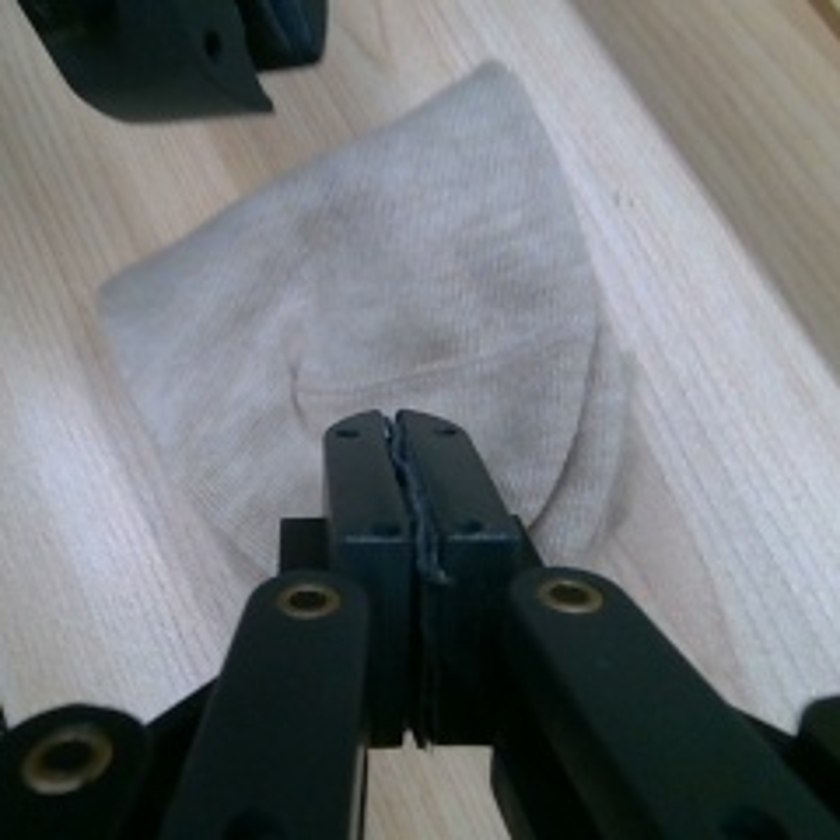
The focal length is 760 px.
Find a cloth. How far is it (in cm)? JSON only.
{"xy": [390, 299], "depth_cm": 15.2}
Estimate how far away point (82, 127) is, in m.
0.171
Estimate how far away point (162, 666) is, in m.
0.141
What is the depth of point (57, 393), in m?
0.156
